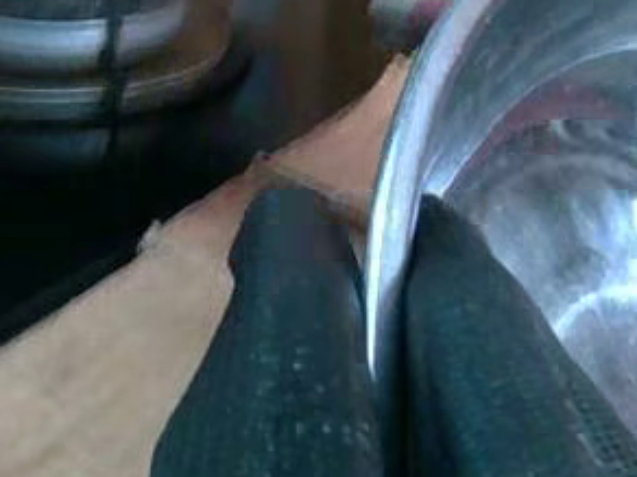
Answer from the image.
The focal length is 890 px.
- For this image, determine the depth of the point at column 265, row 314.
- About 2.7 inches from the camera.
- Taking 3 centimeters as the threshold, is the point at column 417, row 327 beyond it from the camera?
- yes
